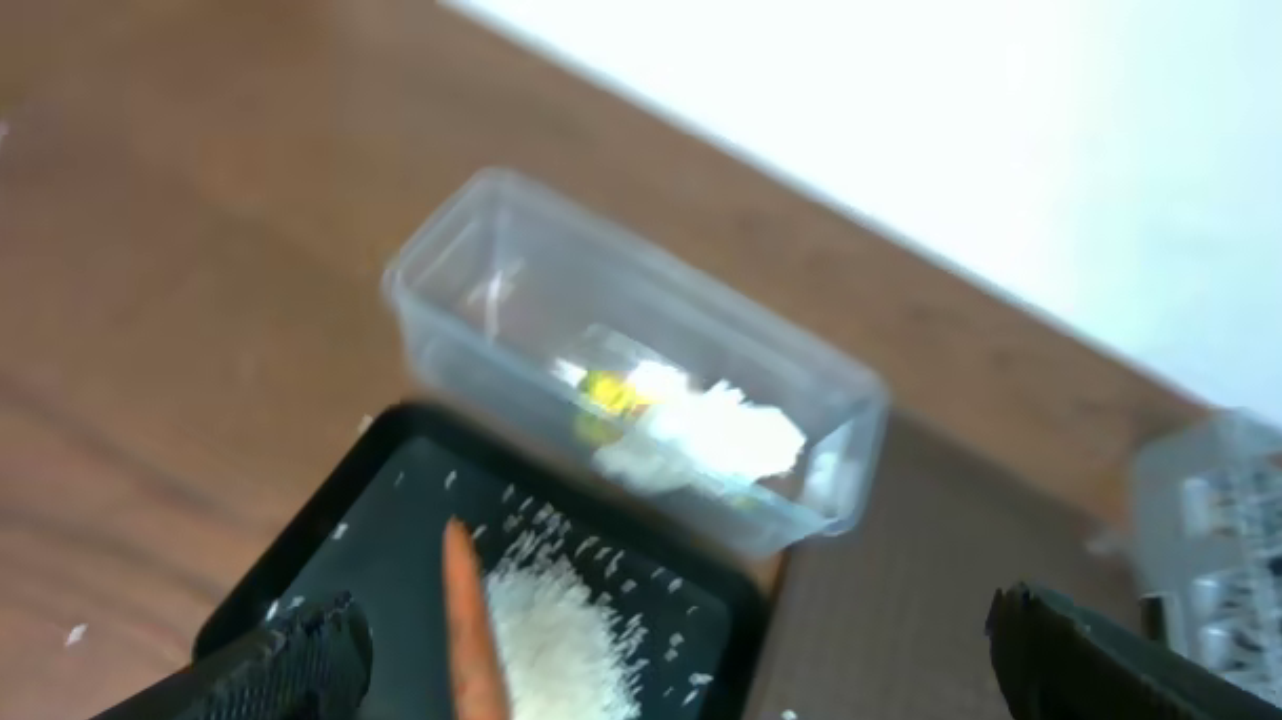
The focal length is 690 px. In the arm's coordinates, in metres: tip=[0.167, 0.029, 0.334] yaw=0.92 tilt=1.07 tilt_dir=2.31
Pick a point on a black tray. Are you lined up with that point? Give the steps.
Black tray: pixel (356, 535)
Going straight down, the gripper lands: below the picture
Gap right in the picture ≈ -0.083 m
Gap up in the picture ≈ 0.121 m
Picture right, in the arm's axes = (cos(yaw), sin(yaw)) = (cos(0.92), sin(0.92)) = (0.606, 0.796)
Picture up, in the arm's axes = (-sin(yaw), cos(yaw)) = (-0.796, 0.606)
Move = gap right · picture right + gap up · picture up = -0.083 · (0.606, 0.796) + 0.121 · (-0.796, 0.606) = (-0.147, 0.007) m
New position = tip + move = (0.167, 0.029) + (-0.147, 0.007) = (0.020, 0.036) m
Distance to move = √((-0.147)² + 0.007²) = 0.147 m
Lined up (within 0.02 m)? 0.147 ≥ 0.02, so no
